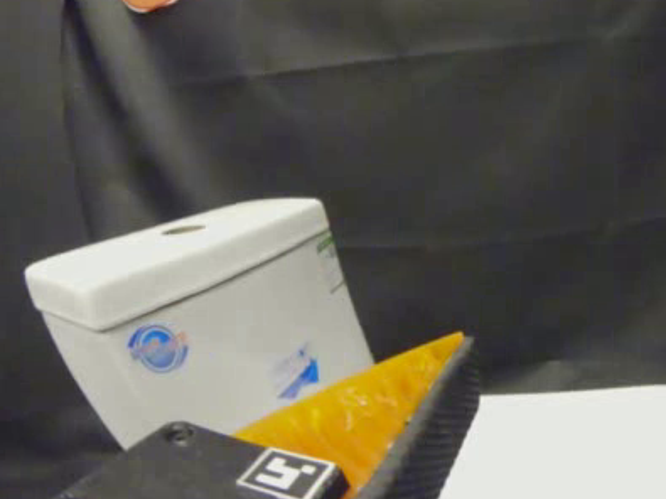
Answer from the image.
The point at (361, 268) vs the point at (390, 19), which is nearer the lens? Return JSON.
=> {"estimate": "point at (390, 19)"}
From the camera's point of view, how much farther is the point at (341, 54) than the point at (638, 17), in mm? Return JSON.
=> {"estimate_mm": 253}
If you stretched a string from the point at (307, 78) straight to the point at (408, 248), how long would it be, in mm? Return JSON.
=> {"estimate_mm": 443}
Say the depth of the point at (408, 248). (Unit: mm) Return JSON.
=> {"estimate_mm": 1138}
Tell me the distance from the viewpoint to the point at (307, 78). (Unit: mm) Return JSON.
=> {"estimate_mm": 1059}
